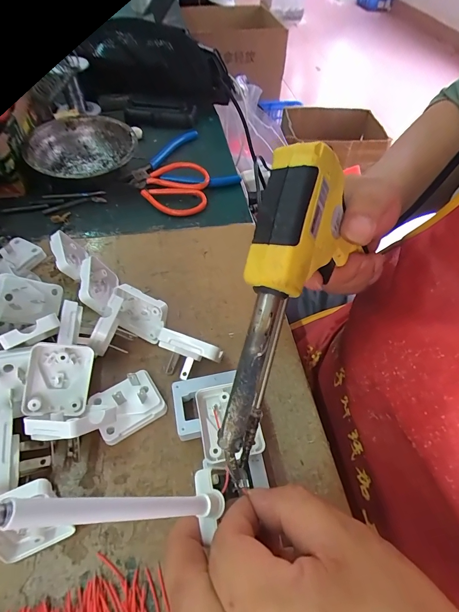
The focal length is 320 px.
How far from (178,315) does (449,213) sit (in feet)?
0.759

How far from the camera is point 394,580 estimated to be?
0.120 meters

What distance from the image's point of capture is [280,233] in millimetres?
166

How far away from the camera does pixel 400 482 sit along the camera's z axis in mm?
213

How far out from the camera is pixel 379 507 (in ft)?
0.765

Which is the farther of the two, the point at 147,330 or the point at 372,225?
the point at 147,330

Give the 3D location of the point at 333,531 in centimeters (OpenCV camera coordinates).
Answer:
(4.4, 9.7, 13.8)

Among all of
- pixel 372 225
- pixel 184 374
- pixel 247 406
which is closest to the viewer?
pixel 247 406

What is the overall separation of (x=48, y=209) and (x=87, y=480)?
0.298m

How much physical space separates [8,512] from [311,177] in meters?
0.180

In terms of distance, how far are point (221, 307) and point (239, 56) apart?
5.355 feet

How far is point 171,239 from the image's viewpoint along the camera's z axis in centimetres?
35.4

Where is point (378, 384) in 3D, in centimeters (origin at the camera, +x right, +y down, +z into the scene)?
(9.6, 5.1, 20.9)

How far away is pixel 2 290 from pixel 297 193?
228 millimetres

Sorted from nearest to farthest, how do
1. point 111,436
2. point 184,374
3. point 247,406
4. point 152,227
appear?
point 247,406 → point 111,436 → point 184,374 → point 152,227

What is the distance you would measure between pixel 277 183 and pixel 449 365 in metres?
0.129

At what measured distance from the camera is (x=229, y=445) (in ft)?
0.544

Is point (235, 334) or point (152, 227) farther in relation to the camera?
point (152, 227)

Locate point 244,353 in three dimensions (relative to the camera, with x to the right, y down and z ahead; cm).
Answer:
(0.8, 2.5, 17.2)

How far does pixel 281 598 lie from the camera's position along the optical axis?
0.111 metres

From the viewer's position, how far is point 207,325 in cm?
29.0

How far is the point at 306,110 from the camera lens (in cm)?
119.2

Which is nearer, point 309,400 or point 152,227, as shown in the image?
point 309,400
